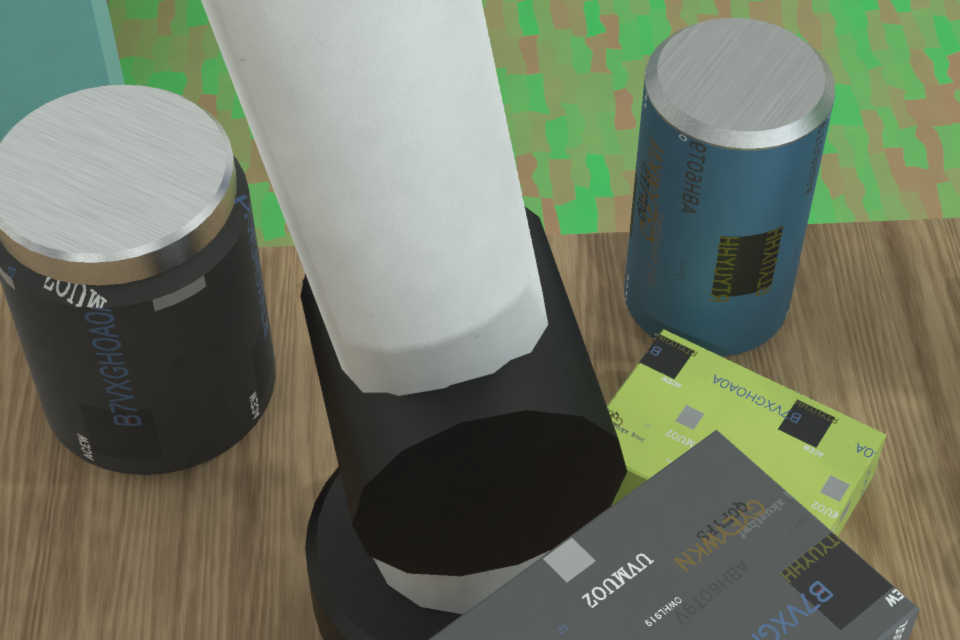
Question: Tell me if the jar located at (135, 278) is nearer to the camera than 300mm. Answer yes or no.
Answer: no

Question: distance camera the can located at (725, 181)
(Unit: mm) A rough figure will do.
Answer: 588mm

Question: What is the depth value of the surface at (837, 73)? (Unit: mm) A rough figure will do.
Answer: 2158mm

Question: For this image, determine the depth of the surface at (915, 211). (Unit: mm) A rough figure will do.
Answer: 2007mm

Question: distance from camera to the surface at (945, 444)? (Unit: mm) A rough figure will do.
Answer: 642mm

